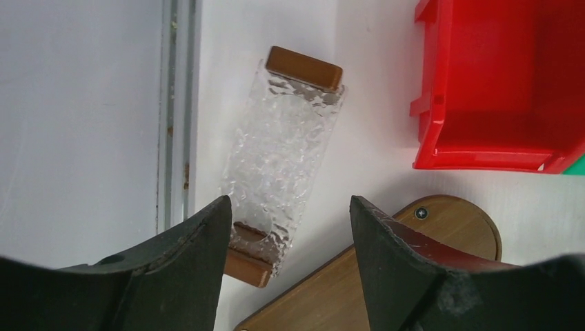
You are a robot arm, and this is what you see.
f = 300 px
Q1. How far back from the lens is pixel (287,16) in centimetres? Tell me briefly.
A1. Looks like 29.9 centimetres.

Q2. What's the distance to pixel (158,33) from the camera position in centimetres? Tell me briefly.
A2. Looks like 34.6 centimetres.

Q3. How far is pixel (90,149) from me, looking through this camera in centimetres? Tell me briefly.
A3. Approximately 26.9 centimetres.

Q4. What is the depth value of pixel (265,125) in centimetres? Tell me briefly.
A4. Around 31.1 centimetres.

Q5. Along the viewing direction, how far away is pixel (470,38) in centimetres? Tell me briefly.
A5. Close to 27.5 centimetres.

